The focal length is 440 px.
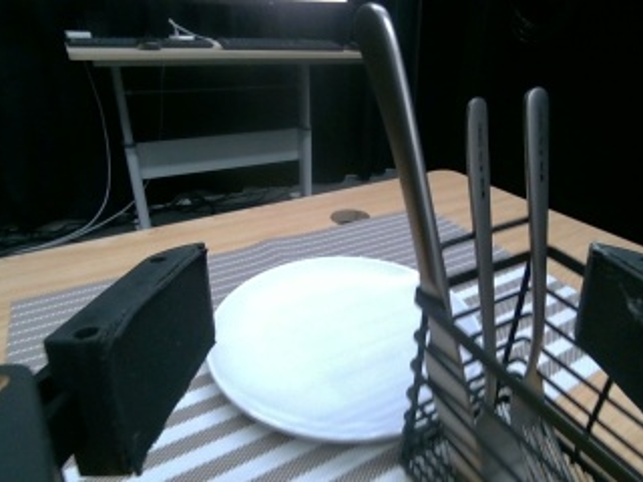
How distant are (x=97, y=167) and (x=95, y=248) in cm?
156.6

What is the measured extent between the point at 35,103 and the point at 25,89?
0.053 metres

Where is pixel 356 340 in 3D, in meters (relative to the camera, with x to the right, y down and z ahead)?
(0.027, 0.076, 0.332)

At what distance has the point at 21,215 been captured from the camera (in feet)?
5.904

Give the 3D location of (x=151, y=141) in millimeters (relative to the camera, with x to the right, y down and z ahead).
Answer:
(-651, -384, 1729)

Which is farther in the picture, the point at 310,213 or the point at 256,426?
the point at 310,213

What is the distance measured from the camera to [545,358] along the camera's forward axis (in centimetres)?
31.8

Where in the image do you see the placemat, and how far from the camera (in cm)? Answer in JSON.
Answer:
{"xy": [55, 310], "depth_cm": 37.2}

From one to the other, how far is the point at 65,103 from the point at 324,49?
100.5cm

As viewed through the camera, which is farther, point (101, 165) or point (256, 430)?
point (101, 165)

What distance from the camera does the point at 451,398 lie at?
0.181 metres

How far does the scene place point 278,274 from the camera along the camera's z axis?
1.282 ft

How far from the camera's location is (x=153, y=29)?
172.7 cm

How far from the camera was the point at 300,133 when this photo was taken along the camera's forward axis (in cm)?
196.2

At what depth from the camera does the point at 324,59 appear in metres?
1.505

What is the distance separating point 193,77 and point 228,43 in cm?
41.7

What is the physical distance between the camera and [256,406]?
260mm

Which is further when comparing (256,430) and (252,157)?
(252,157)
